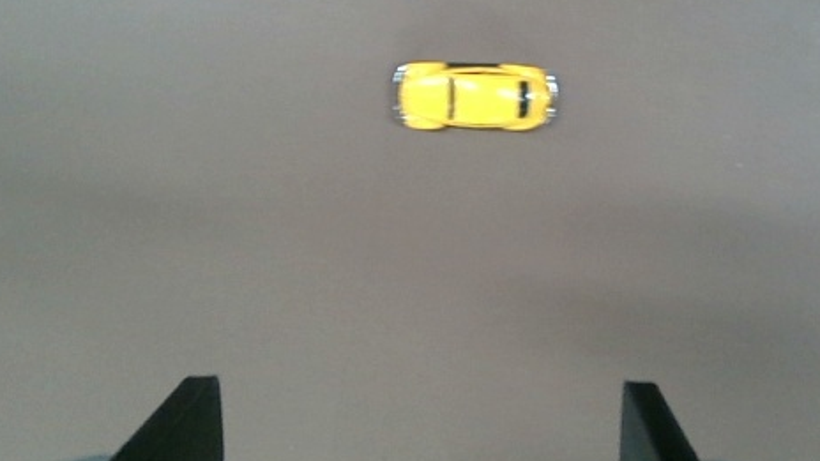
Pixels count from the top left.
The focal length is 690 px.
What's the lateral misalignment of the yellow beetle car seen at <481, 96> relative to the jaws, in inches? right: 0.8 in
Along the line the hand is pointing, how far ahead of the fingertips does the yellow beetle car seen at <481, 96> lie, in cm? 31.0 cm
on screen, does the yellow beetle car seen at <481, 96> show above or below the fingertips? above
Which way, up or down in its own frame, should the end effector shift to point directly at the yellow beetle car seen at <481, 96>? up
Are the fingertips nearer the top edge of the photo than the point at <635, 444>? yes
